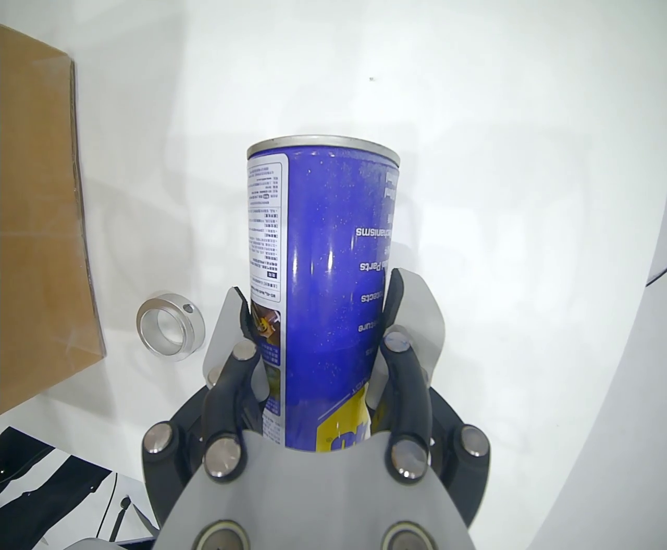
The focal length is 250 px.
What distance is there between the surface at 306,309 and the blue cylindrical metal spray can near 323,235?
My estimate is 1.0 in.
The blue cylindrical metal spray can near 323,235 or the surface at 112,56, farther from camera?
The surface at 112,56 is more distant.
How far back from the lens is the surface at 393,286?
Roughly 4.0 in.
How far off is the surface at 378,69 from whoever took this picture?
5.2 in from the camera.
